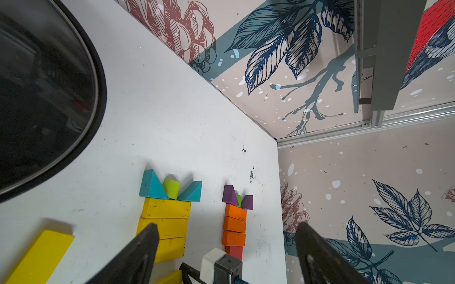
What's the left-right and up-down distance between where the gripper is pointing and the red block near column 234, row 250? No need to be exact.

right 21 millimeters, down 341 millimeters

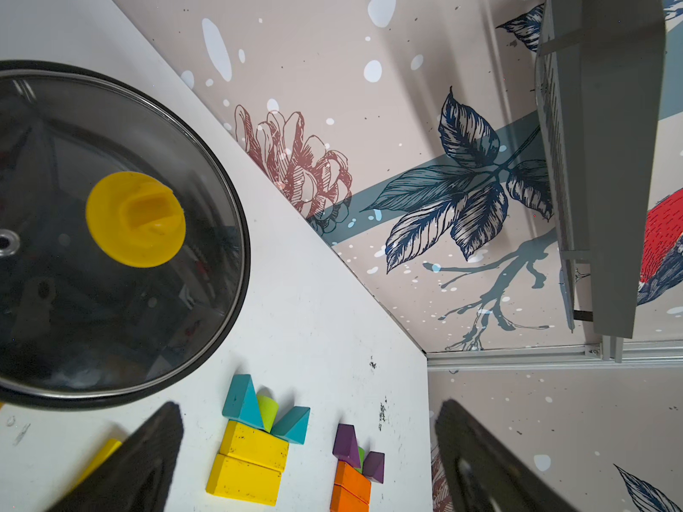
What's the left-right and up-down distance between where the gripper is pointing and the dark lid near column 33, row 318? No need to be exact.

left 114 millimeters, up 10 millimeters

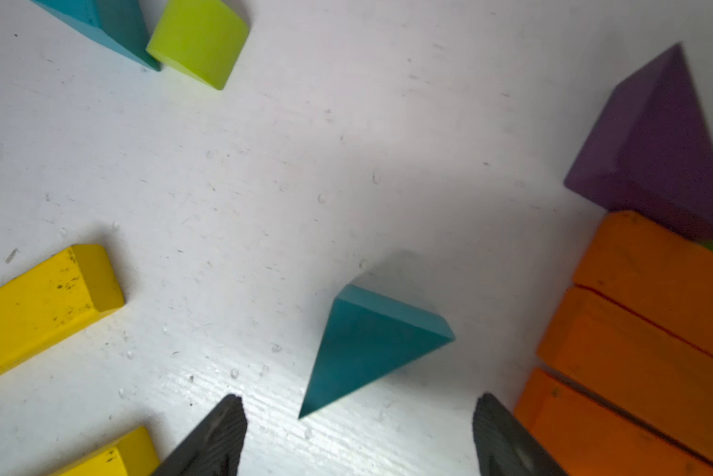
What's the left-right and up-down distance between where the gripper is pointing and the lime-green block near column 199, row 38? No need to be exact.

left 66 millimeters, up 97 millimeters

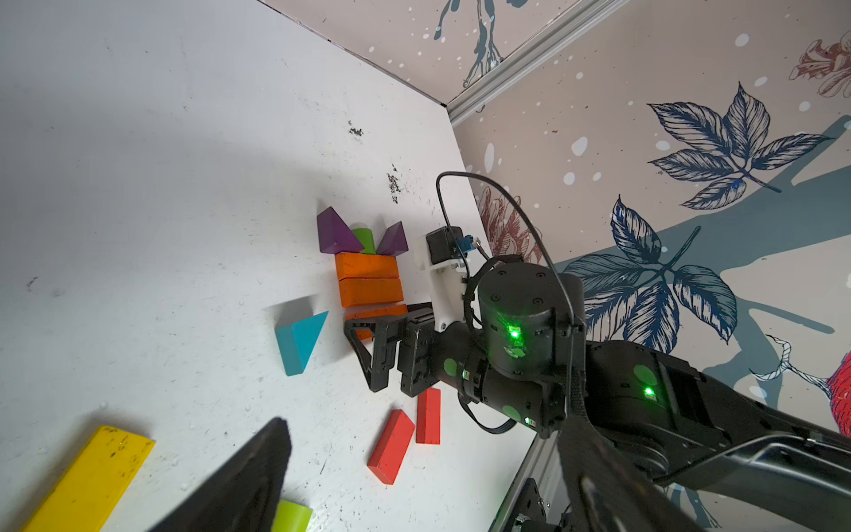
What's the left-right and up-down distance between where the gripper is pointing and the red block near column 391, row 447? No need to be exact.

left 34 millimeters, down 219 millimeters

